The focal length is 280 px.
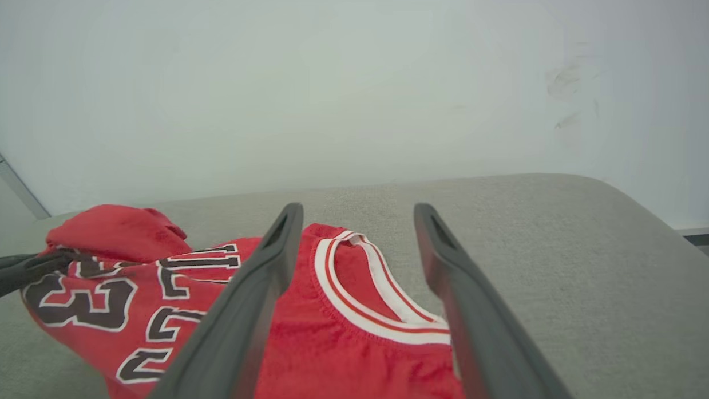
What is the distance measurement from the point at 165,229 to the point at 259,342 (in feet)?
0.816

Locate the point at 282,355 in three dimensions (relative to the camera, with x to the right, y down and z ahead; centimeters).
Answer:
(-5.7, 12.3, 21.9)

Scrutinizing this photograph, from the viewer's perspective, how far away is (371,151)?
61.2cm

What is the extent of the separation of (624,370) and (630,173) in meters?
0.597

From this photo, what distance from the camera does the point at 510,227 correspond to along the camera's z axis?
32.9cm

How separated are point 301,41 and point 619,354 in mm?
594

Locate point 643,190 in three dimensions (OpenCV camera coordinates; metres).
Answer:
(0.659, -0.020, 0.606)

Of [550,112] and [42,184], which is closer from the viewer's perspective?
[550,112]

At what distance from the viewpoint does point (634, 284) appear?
247 mm

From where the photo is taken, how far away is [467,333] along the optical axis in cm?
6.5

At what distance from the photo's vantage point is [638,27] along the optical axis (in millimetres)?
447

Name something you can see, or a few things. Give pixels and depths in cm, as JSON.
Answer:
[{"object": "garment", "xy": [333, 335], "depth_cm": 22.8}]

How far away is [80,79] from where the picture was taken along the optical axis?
0.576 m

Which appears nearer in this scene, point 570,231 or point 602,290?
point 602,290

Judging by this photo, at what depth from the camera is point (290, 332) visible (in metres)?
0.233

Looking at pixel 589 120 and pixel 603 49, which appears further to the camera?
pixel 589 120

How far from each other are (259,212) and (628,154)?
0.748 metres

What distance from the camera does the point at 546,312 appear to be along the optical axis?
0.771 ft
